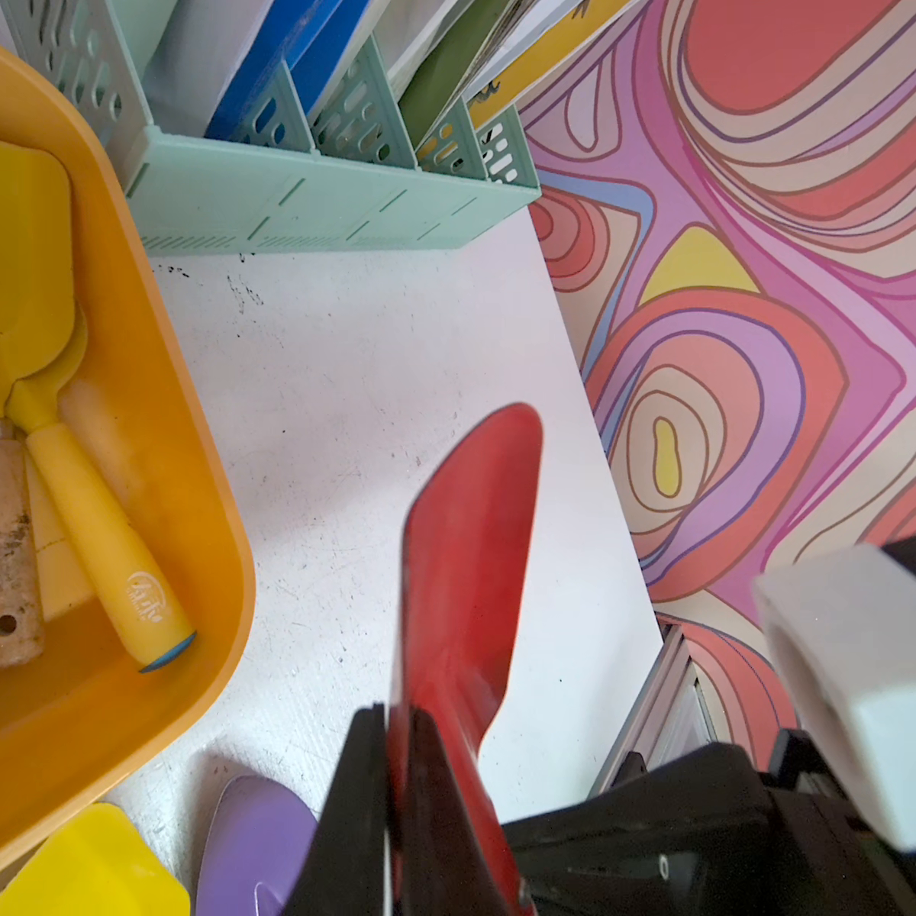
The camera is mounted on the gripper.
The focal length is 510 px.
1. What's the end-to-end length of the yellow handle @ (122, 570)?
10.1 cm
